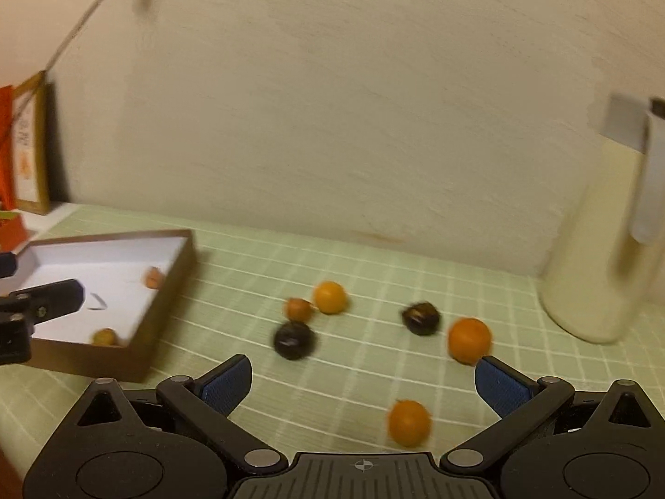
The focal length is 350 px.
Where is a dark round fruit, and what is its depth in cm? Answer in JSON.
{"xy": [422, 317], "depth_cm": 32.8}
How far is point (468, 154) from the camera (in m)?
0.399
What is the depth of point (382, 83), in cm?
37.8
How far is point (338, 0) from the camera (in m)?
0.327
